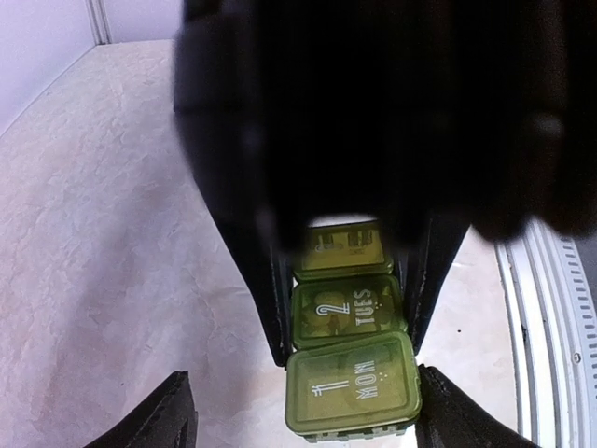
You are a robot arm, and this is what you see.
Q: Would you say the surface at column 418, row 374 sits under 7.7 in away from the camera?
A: Yep.
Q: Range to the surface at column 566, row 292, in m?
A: The depth is 0.264 m.
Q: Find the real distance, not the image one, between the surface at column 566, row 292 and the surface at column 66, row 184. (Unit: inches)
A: Estimated: 22.3 in.
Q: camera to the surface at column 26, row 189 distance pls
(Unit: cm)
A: About 30.6 cm from the camera.
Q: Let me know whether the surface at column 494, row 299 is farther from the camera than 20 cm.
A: Yep.
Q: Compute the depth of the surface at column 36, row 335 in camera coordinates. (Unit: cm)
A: Estimated at 21.1 cm.
